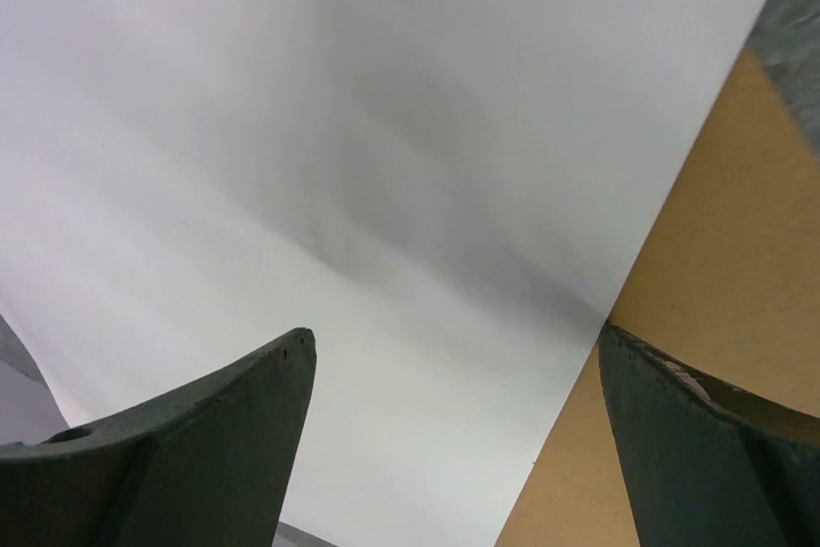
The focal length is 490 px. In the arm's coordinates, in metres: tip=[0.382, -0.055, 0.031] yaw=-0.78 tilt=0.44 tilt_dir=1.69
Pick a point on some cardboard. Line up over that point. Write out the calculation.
Cardboard: pixel (760, 296)
Going straight down, the gripper lands at: (473, 302)
Offset right in the picture ~ 0.079 m
Offset up in the picture ~ 0.022 m
Picture right, in the arm's axes = (cos(yaw), sin(yaw)) = (cos(-0.78), sin(-0.78)) = (0.711, -0.703)
Picture up, in the arm's axes = (-sin(yaw), cos(yaw)) = (0.703, 0.711)
Move = offset right * picture right + offset up * picture up = 0.079 * (0.711, -0.703) + 0.022 * (0.703, 0.711) = (0.072, -0.040) m
Target = tip + move = (0.382, -0.055) + (0.072, -0.040) = (0.454, -0.095) m
Length of the move = sqrt(0.072**2 + (-0.040)**2) = 0.082 m
Lined up already (within 0.02 m)? 0.082 >= 0.02, so no
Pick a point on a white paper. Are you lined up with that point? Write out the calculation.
White paper: pixel (374, 171)
Going straight down, the gripper lands at: (473, 302)
Offset right in the picture ~ -0.031 m
Offset up in the picture ~ 0.043 m
Picture right, in the arm's axes = (cos(yaw), sin(yaw)) = (cos(-0.78), sin(-0.78)) = (0.711, -0.703)
Picture up, in the arm's axes = (-sin(yaw), cos(yaw)) = (0.703, 0.711)
Move = offset right * picture right + offset up * picture up = -0.031 * (0.711, -0.703) + 0.043 * (0.703, 0.711) = (0.008, 0.052) m
Target = tip + move = (0.382, -0.055) + (0.008, 0.052) = (0.390, -0.003) m
Length of the move = sqrt(0.008**2 + 0.052**2) = 0.053 m
Lined up (within 0.02 m)? 0.053 >= 0.02, so no
